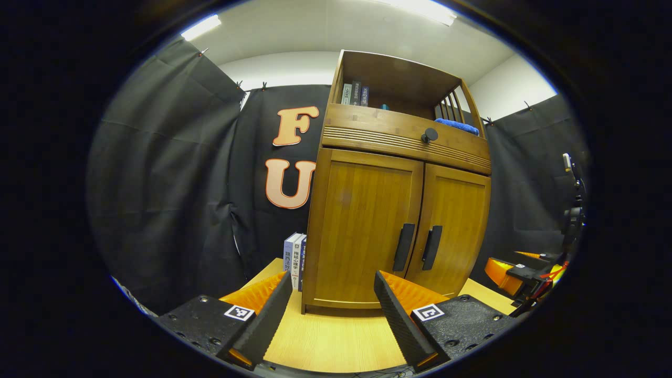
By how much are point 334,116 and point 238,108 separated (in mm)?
907

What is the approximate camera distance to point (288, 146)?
0.920 m

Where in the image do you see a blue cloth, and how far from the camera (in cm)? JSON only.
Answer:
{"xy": [457, 125], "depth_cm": 41.5}

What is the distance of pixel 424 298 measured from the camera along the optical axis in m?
0.081

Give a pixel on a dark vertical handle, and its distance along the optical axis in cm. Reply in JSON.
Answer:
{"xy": [403, 247], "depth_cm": 34.4}

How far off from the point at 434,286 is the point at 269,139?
1126 millimetres

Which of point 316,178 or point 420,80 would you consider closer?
point 316,178

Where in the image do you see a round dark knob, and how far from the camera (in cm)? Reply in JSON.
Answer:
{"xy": [429, 135], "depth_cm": 34.9}

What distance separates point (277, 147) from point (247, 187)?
329 mm

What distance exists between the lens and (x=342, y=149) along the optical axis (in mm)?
393

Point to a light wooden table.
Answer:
(336, 341)

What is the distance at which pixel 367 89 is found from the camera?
578 mm

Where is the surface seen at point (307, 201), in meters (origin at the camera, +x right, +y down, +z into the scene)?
(-0.150, 0.064, 0.920)

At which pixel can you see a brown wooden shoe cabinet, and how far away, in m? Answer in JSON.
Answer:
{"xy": [368, 221], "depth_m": 0.384}

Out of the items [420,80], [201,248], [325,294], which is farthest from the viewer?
[201,248]

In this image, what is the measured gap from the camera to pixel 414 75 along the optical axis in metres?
0.514

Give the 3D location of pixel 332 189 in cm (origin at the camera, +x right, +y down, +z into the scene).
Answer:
(-0.6, -0.6, 38.4)

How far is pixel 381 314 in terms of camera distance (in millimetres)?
425

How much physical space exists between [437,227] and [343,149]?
317mm

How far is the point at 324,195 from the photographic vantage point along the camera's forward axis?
1.258 ft

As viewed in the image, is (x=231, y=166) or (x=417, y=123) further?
(x=231, y=166)

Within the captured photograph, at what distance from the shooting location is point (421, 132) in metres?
0.390
